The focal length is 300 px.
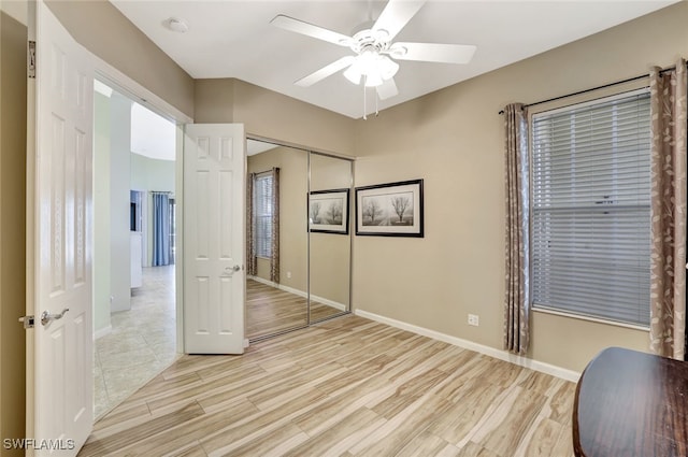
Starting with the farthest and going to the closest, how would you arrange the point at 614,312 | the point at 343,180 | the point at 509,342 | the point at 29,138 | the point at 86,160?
the point at 343,180
the point at 509,342
the point at 614,312
the point at 86,160
the point at 29,138

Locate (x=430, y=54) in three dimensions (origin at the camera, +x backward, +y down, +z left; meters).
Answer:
(-2.00, -1.15, -0.57)

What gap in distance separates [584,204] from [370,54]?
2144mm

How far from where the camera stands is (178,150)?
3115 mm

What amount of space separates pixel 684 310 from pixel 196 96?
4.41 metres

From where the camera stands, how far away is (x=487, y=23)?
2281 mm

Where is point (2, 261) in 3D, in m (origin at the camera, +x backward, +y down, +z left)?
(-1.45, 0.16, 1.64)

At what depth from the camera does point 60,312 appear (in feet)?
5.08

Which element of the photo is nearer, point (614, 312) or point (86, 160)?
point (86, 160)

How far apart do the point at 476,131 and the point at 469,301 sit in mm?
1795

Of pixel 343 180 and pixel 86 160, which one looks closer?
pixel 86 160

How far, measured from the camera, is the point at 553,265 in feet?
8.94

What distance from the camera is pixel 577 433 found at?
77 cm

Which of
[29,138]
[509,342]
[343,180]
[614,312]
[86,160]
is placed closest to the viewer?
[29,138]

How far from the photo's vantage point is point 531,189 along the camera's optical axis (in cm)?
279

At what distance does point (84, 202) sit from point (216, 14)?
159cm

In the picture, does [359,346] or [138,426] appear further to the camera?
[359,346]

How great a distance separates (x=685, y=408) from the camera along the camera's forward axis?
88 cm

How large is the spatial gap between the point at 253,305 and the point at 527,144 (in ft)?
11.1

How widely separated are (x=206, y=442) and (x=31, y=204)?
162cm

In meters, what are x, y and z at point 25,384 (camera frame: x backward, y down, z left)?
(-1.55, 0.80, 1.63)

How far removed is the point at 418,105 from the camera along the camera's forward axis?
12.1ft

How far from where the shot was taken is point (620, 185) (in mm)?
2367
